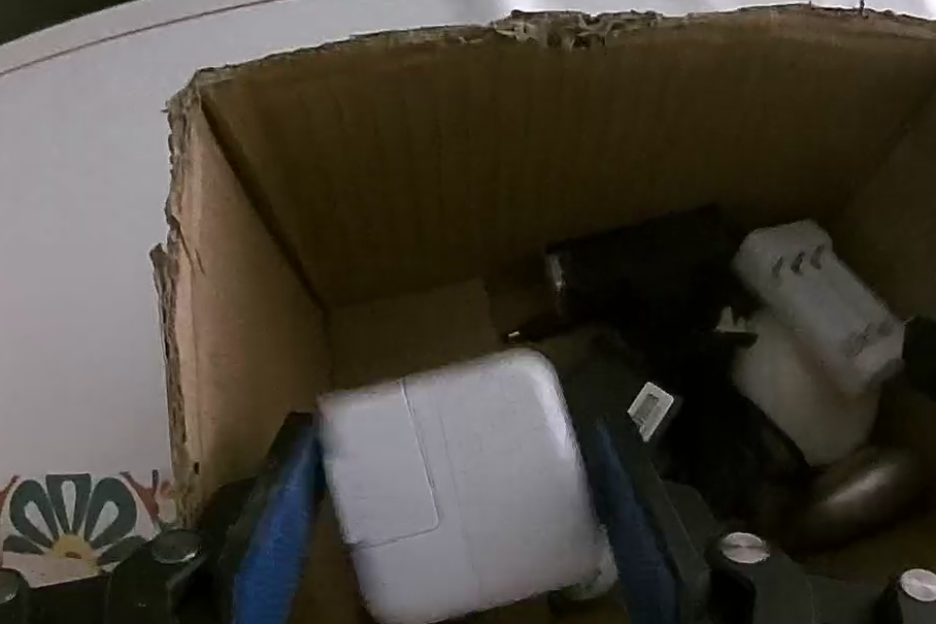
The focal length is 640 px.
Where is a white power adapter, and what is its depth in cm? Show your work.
Pixel: (456, 471)
Edges: (338, 519), (581, 456)
Span in pixels = sqrt((581 - 338)^2 + (519 - 456)^2) = 251 px
Actual span ≈ 4.1 cm
Distance from the camera = focal length * actual span / span in pixels = 640 * 4.1 / 251 = 10.5 cm
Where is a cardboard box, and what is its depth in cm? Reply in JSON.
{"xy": [359, 188], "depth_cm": 17.5}
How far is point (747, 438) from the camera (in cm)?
20.8
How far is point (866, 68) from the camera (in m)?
0.154
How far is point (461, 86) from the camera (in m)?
0.143
